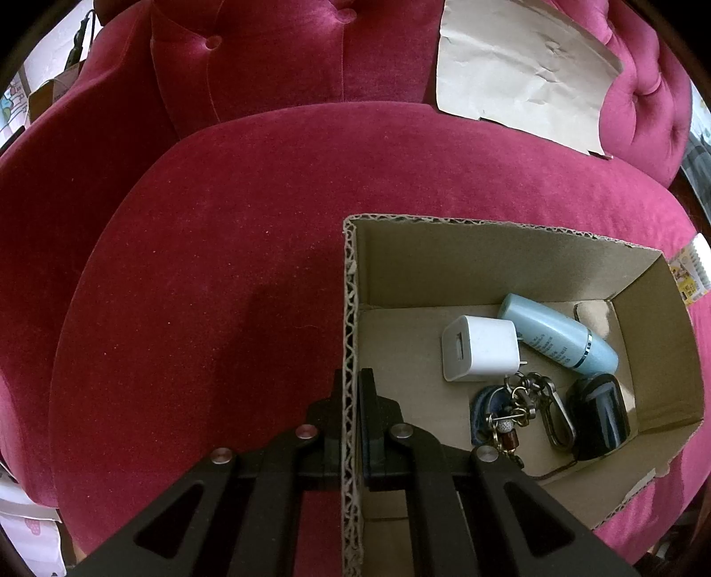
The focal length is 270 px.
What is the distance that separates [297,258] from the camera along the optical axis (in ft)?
0.532

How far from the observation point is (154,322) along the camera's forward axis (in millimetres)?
147

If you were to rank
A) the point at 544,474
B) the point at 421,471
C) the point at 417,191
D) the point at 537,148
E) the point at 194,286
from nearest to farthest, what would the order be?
the point at 421,471, the point at 544,474, the point at 194,286, the point at 417,191, the point at 537,148

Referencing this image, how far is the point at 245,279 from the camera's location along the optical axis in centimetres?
15.8

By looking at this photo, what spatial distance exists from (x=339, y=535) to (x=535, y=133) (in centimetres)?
43.0

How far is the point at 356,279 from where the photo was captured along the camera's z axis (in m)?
0.080

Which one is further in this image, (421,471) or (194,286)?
(194,286)

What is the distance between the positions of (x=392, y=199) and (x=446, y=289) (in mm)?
89

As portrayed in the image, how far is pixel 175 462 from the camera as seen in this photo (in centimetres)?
11.0

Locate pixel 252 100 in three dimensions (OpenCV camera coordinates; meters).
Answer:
(-0.135, -0.287, 0.278)

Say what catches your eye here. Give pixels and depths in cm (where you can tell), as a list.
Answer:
- light blue tube [560, 337]: 11.0 cm
- black fob [600, 414]
- keychain [515, 408]: 10.9 cm
- white charger cube [479, 352]: 10.4 cm
- cardboard box [511, 262]: 10.7 cm

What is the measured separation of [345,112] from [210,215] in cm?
19.8

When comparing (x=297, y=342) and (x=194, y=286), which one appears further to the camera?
(x=194, y=286)

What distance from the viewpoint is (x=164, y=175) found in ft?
0.763

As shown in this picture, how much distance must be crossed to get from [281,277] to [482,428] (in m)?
0.137

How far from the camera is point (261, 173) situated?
0.207 m

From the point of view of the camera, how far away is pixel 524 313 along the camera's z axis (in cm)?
11.8

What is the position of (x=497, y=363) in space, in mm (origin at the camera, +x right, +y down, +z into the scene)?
(63, 24, 103)
